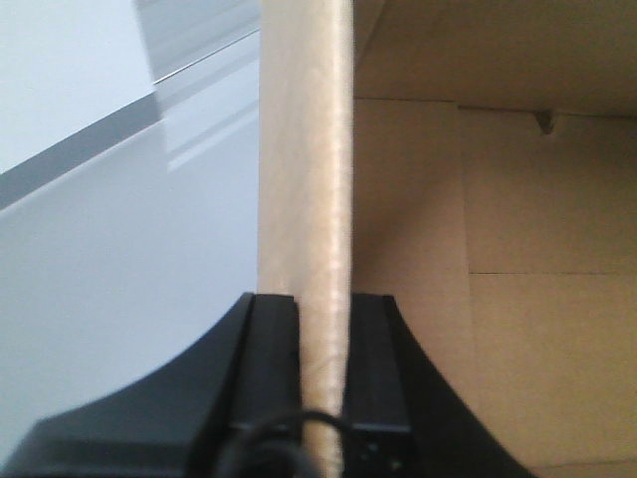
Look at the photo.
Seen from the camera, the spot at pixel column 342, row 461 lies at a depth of 0.08 metres.
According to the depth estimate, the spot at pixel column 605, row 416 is 0.33 metres from the camera.
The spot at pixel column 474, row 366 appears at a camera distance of 0.32 metres.
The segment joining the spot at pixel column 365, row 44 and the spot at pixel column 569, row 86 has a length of 0.15 metres.
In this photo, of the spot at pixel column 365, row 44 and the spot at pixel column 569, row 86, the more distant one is the spot at pixel column 569, row 86.
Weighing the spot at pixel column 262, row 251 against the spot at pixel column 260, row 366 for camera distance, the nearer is the spot at pixel column 260, row 366.
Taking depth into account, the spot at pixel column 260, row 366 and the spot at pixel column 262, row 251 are 0.11 metres apart.
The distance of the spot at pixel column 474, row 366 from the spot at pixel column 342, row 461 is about 0.27 metres.
